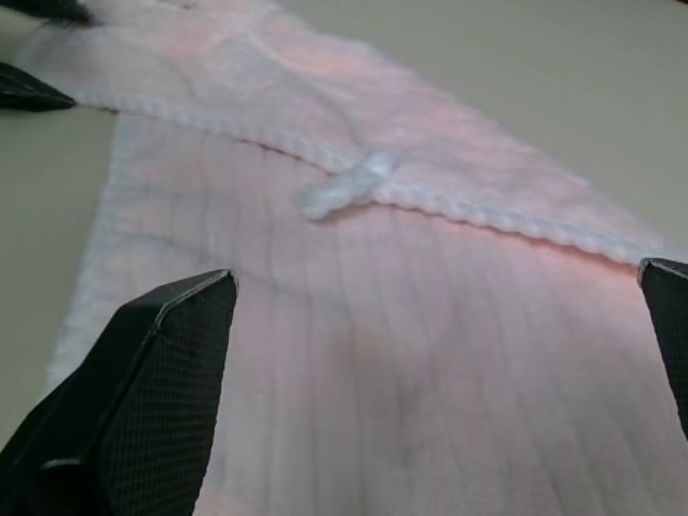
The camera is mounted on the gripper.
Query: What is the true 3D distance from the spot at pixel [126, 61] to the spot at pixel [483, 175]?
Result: ~20.7 centimetres.
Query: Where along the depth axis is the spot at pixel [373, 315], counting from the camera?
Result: ~18.9 centimetres.
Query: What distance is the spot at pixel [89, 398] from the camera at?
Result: ~6.4 centimetres.
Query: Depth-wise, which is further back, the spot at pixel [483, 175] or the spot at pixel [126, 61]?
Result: The spot at pixel [126, 61].
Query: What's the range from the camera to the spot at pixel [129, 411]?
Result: ~6.5 centimetres.
